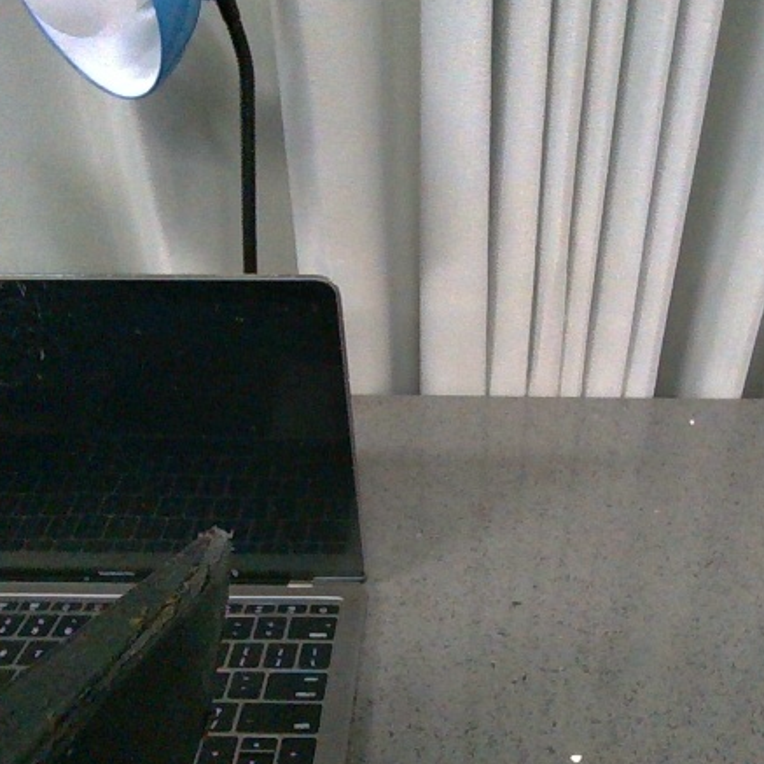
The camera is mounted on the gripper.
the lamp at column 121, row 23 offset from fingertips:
175 mm left / 58 mm up / 320 mm forward
